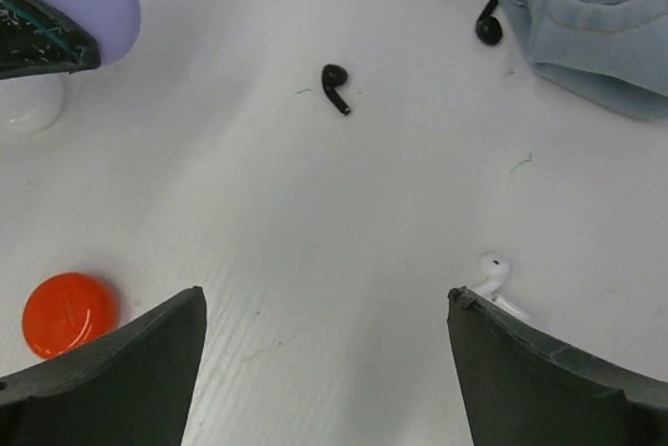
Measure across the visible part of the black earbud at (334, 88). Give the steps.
Physical span ≈ 2.6 cm
Endpoints: (333, 64), (336, 108)
Span in the image = √((336 − 333)² + (108 − 64)²) = 44 px
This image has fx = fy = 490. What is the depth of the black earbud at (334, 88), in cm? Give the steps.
Depth = focal length × physical span ÷ span in the image = 490 × 2.6 ÷ 44 = 29.0 cm
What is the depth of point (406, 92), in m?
0.291
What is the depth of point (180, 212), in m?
0.283
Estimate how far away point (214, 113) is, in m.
0.296
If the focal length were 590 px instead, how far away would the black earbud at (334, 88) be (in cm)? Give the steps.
Depth = focal length × physical span ÷ span in the image = 590 × 2.6 ÷ 44 = 34.9 cm
